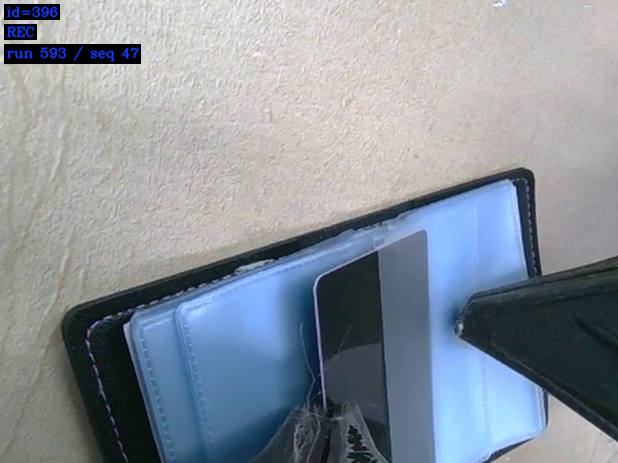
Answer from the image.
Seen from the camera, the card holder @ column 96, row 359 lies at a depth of 11.8 cm.
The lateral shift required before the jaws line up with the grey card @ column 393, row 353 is 1.7 cm to the right.
